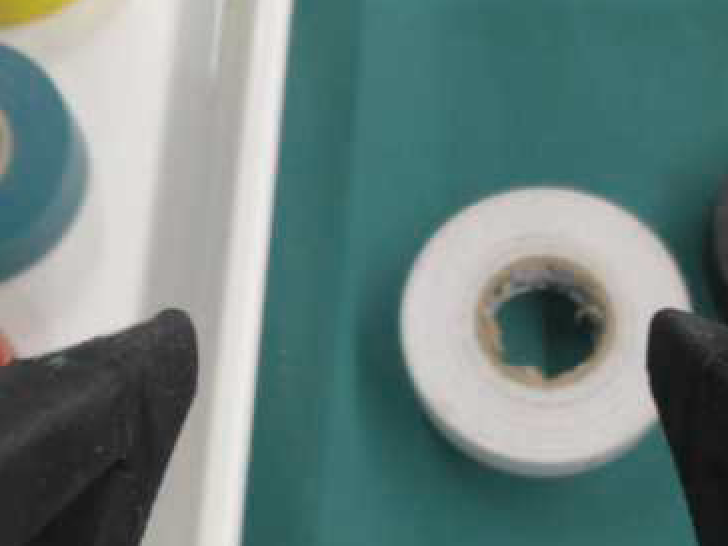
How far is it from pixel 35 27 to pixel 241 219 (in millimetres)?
113

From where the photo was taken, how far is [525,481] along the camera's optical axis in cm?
33.7

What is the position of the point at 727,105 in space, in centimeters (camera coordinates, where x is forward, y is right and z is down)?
(37.0, 10.6, -4.9)

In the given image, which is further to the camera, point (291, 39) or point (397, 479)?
point (291, 39)

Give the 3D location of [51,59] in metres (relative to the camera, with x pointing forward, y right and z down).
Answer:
(0.385, -0.094, -0.064)

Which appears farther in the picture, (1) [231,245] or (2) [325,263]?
(2) [325,263]

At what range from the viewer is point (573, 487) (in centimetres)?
33.6

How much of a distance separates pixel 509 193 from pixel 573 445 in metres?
0.07

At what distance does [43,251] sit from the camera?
1.183ft

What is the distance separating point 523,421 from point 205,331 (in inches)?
3.40

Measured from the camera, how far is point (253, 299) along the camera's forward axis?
1.037ft

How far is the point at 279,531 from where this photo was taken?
1.104ft

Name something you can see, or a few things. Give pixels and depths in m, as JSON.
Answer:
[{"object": "white roll", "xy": [545, 327], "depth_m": 0.350}]

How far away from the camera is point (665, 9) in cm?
38.1

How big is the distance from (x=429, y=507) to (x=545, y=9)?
0.15 m

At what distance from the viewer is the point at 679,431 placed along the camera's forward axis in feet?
0.49

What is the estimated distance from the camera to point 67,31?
388 millimetres

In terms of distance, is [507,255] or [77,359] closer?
[77,359]
